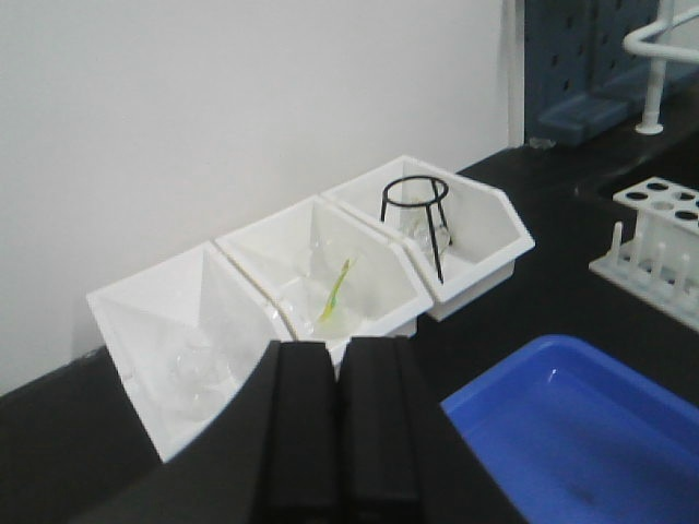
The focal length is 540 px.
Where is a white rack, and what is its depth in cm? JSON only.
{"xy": [655, 236], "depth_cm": 60.5}
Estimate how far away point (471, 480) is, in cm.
7.8
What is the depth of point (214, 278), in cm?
65.6
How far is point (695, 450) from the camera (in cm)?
45.6
